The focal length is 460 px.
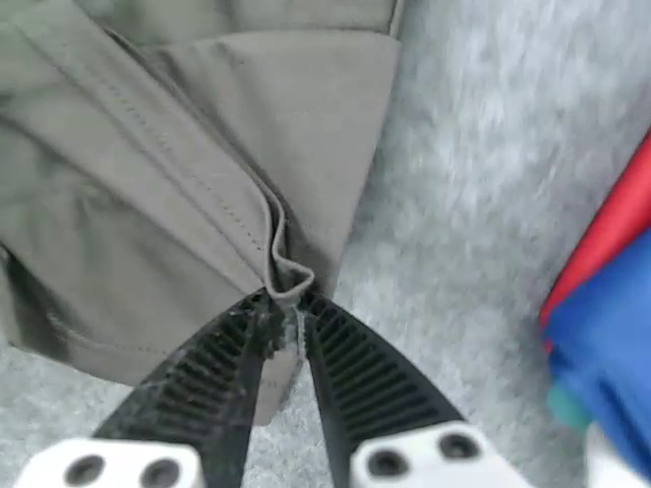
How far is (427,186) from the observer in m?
0.165

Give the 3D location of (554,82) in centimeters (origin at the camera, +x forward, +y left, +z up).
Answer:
(15.8, -8.0, 5.3)

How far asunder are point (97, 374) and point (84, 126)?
9.2cm

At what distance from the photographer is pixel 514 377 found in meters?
0.187

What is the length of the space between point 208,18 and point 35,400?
0.512ft

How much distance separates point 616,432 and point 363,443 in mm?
86

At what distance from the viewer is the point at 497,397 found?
18.9 cm

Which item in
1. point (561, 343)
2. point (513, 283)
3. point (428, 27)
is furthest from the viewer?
point (513, 283)

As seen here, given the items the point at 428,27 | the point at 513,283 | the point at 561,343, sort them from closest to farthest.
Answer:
the point at 561,343 → the point at 428,27 → the point at 513,283

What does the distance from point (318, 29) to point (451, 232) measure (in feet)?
0.274

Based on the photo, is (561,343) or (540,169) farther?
(540,169)

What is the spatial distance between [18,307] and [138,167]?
0.225ft

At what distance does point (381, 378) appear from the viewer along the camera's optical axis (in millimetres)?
95

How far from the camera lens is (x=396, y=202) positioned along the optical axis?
0.166m

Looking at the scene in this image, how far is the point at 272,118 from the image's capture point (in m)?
0.148

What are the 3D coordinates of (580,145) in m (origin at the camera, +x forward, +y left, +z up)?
(0.164, -0.092, 0.033)

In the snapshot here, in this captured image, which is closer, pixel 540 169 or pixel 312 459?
pixel 540 169

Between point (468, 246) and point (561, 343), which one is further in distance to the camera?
point (468, 246)

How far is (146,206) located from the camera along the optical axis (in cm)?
15.7

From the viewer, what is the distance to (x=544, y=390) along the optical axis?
7.46 inches

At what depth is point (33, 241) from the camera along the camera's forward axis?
0.530 feet

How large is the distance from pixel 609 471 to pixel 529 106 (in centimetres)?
11.7

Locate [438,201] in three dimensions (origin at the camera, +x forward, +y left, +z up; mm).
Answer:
(167, -43, 13)
